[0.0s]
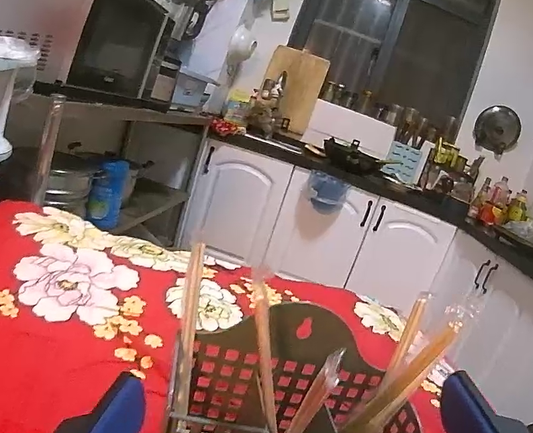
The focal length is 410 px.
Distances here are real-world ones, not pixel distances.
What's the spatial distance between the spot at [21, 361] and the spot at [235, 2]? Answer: 2.07 metres
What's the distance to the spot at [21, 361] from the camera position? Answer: 0.33 metres
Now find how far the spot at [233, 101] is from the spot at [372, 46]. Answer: 0.93 metres
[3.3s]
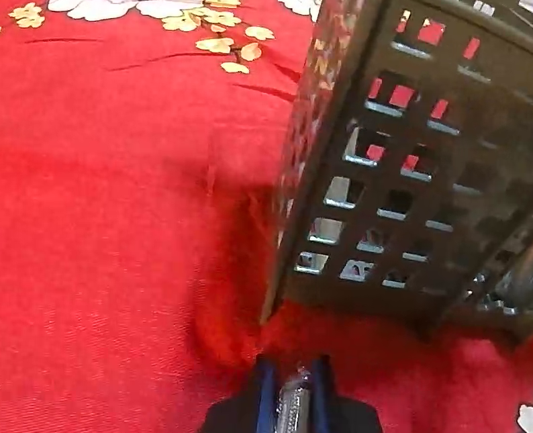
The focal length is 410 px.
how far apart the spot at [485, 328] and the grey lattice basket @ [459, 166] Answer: 0.09 metres
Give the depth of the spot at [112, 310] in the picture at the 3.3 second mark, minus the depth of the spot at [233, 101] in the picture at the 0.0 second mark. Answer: -2.17 metres
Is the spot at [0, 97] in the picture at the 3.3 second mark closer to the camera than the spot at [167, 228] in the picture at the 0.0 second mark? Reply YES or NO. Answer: YES
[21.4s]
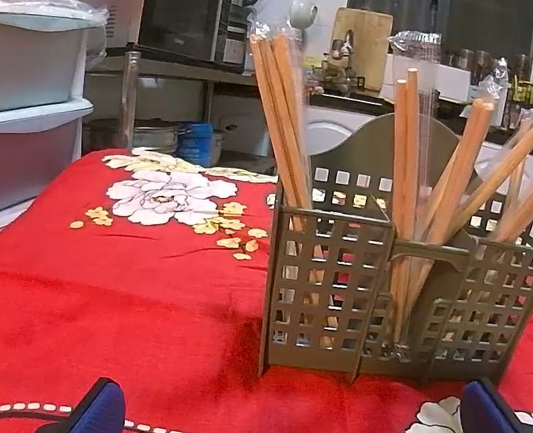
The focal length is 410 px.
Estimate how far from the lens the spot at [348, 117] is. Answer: 1.79 metres
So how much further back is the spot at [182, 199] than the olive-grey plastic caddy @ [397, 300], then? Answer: 0.28 metres
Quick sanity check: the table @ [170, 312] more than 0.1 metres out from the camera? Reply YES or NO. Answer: YES
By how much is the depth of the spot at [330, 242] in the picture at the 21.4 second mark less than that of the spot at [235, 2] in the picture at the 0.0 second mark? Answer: 1.75 metres
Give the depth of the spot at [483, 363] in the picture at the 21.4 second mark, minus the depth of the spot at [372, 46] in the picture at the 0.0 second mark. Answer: -2.13 metres
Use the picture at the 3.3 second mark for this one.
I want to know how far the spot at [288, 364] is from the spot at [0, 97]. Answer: 0.19 metres
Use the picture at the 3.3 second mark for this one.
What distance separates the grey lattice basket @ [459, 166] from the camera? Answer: 0.09 metres
